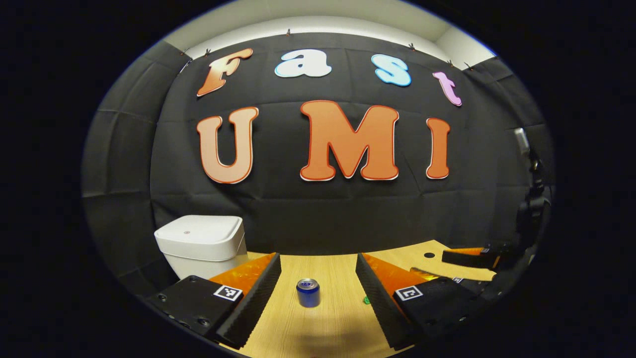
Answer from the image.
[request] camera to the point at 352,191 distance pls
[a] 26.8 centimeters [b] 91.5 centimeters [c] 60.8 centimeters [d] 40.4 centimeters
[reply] c
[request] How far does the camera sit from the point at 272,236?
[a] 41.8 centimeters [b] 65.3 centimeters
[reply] b
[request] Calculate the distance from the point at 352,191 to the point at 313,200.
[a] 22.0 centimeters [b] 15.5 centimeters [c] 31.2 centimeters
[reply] b
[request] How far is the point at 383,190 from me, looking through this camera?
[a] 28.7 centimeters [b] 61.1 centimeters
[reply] b
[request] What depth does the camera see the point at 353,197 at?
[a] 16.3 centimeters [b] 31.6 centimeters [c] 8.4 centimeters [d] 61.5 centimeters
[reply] d
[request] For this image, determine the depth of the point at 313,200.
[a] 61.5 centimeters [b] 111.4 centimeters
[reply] a
